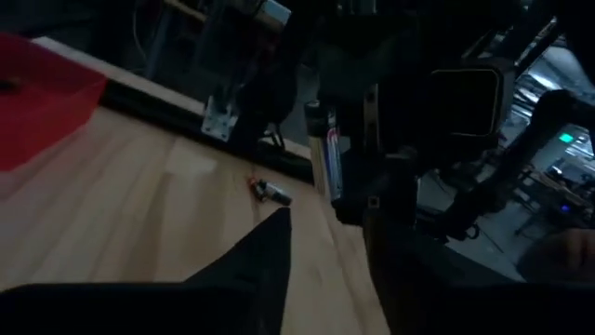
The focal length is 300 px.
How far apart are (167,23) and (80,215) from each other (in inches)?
106.62

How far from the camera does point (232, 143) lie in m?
0.555

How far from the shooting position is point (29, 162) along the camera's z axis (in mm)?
321

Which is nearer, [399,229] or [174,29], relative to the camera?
[399,229]

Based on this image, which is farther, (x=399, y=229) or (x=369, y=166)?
(x=369, y=166)

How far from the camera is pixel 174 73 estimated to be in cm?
265.3

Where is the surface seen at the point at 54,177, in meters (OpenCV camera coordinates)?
(-0.265, 0.007, 0.321)

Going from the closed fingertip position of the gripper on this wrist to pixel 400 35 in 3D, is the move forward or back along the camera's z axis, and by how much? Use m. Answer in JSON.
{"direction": "forward", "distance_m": 0.049}

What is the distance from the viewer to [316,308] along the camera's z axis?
0.358 m

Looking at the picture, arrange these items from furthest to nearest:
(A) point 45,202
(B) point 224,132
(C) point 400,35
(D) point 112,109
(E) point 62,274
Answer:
(B) point 224,132
(D) point 112,109
(A) point 45,202
(E) point 62,274
(C) point 400,35

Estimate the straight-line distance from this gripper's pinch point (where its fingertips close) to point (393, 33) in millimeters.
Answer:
112

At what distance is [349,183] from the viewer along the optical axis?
16.7 cm

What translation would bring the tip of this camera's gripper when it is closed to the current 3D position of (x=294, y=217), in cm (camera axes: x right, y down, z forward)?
(-1.9, 5.7, 38.5)

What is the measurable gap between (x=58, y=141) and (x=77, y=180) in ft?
0.242

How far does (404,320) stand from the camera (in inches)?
2.94

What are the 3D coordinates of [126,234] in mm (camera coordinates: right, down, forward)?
(-179, 66, 309)

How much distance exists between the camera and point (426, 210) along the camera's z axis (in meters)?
0.791

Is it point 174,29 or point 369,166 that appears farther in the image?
point 174,29

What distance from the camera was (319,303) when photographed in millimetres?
366

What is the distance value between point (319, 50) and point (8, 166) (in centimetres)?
33.7

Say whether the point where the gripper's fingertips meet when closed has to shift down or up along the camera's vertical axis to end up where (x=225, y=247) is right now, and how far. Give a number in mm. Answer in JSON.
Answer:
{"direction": "down", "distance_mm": 74}

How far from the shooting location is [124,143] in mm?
427

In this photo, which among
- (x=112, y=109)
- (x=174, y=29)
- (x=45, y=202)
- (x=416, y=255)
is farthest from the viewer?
(x=174, y=29)

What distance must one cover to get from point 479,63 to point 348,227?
413 mm

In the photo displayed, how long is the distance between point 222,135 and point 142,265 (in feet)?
1.004

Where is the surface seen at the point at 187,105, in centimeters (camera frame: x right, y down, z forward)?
(-22.9, -13.2, 61.2)

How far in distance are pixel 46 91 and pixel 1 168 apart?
174 mm
